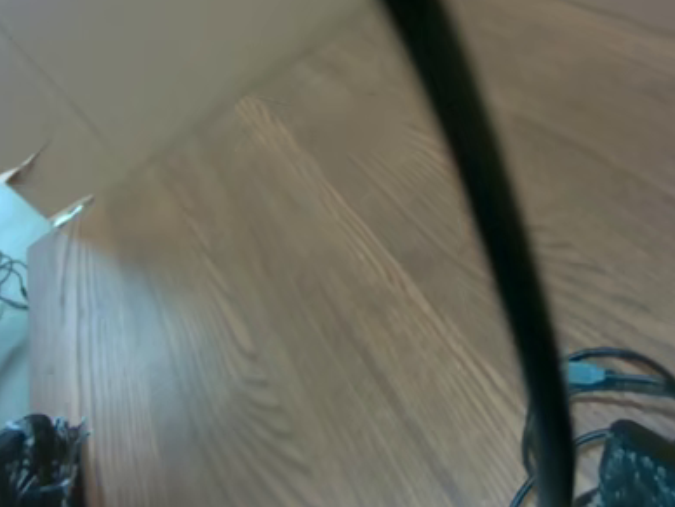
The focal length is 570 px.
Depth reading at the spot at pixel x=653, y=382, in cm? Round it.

Approximately 39cm

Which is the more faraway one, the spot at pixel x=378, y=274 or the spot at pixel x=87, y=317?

The spot at pixel x=87, y=317

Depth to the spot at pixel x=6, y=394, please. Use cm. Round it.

Approximately 230cm

